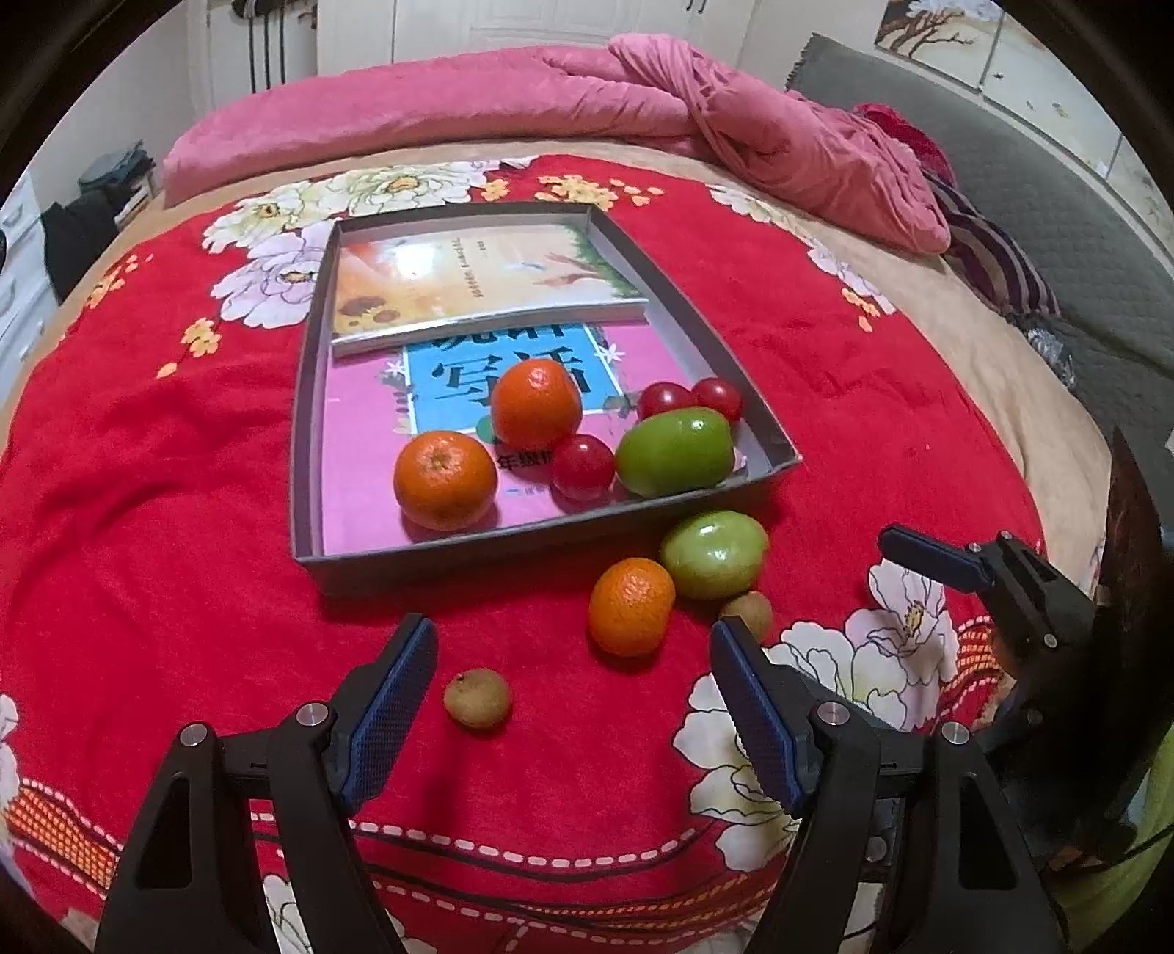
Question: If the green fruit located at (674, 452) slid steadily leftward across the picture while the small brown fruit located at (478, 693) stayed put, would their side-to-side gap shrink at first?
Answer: yes

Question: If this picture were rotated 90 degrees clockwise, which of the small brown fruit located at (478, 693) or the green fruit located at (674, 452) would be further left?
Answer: the small brown fruit

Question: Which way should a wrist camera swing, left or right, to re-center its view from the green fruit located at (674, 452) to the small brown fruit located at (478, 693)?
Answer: left

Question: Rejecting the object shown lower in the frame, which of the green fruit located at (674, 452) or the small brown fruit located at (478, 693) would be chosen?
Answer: the green fruit

